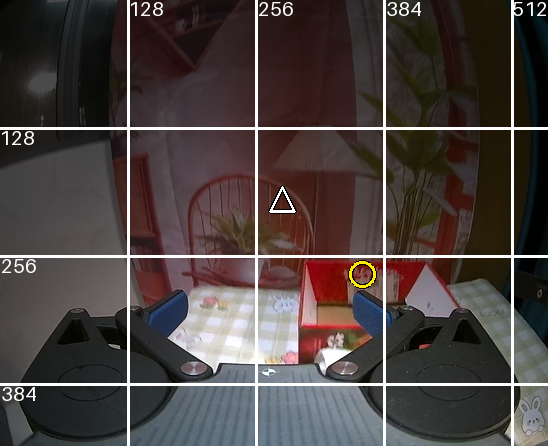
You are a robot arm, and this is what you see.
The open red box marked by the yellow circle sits 22.0 inches from the camera.
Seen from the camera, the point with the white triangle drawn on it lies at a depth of 27.0 inches.
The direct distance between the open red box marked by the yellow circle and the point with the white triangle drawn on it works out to 11.3 inches.
